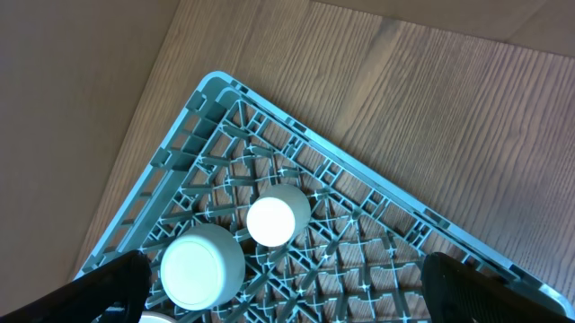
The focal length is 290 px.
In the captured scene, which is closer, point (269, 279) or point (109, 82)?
point (269, 279)

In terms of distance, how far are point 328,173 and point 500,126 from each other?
0.24 metres

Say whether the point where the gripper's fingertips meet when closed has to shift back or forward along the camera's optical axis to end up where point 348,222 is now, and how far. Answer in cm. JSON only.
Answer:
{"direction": "forward", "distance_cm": 32.9}

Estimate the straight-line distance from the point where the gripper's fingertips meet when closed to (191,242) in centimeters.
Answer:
32.8

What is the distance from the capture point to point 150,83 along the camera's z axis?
552 millimetres

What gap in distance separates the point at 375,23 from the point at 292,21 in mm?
136

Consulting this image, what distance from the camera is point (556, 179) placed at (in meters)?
0.37

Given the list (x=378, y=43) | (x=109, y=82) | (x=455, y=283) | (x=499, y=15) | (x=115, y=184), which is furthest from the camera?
(x=115, y=184)

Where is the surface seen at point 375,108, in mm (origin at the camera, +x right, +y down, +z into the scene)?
(137, -78, 438)

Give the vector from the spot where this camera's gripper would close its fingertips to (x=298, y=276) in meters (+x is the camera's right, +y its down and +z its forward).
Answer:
(0.021, 0.139, 0.338)

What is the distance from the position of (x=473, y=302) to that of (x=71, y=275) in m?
0.69

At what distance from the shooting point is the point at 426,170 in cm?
41.1

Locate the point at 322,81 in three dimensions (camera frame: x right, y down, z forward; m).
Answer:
(0.060, -0.126, 0.464)

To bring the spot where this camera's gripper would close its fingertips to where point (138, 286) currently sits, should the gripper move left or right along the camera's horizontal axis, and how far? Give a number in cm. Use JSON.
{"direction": "left", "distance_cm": 4.5}

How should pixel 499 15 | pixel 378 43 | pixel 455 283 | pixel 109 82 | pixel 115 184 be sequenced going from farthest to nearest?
pixel 115 184 > pixel 109 82 > pixel 378 43 > pixel 499 15 > pixel 455 283

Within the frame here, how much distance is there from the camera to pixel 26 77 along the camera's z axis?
378 mm

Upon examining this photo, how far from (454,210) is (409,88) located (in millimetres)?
184

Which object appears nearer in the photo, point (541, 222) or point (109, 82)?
point (541, 222)

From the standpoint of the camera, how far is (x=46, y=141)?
42.8cm

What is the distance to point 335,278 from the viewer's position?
0.42 meters

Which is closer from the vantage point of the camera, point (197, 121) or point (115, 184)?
point (197, 121)

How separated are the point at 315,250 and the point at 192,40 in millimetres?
430

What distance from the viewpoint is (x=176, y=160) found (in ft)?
1.47

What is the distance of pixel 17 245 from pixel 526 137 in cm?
75.2

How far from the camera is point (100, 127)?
1.640ft

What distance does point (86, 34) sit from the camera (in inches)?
16.75

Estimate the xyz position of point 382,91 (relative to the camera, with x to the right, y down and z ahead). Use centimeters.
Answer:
(14.6, -10.4, 43.9)
